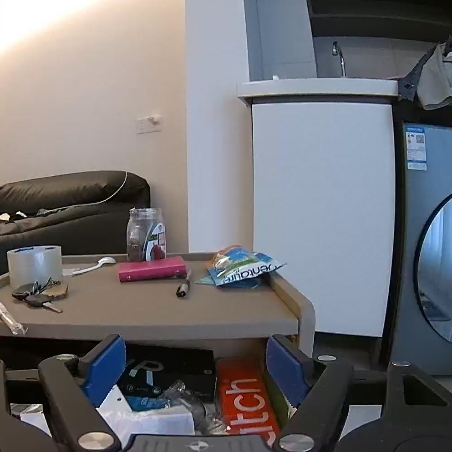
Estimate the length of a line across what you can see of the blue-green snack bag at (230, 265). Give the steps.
True size ≈ 9.4 cm
Endpoints: (209, 271), (268, 256)
Size in the image = √((268 - 209)² + (271 - 256)²) = 61 px
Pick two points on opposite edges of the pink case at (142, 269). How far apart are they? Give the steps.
True size ≈ 10.2 cm
Endpoints: (117, 271), (186, 267)
Size in the image = √((186 - 117)² + (271 - 267)²) = 69 px
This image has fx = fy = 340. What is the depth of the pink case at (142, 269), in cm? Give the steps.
Depth = focal length · true size / size in the image = 340 · 10.2 / 69 = 50.3 cm
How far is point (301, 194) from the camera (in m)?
0.993
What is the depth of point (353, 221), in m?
0.941
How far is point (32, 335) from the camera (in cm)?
31.6
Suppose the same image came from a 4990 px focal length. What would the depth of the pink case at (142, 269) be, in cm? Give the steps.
Depth = focal length · true size / size in the image = 4990 · 10.2 / 69 = 737.7 cm
